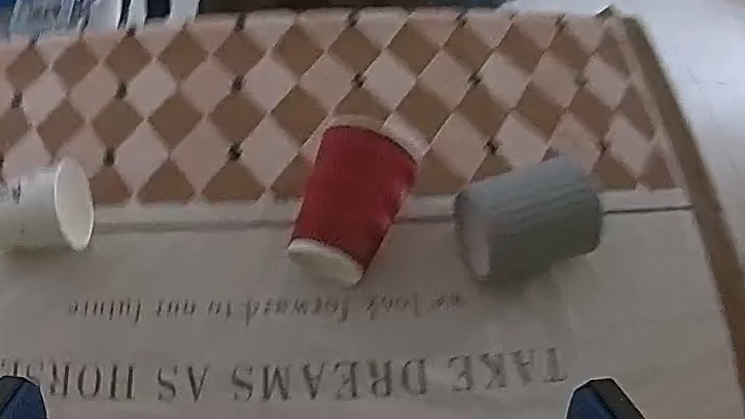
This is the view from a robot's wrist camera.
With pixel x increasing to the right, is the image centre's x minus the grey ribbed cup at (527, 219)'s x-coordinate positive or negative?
Negative
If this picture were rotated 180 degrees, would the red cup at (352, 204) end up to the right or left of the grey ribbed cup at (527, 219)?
Right
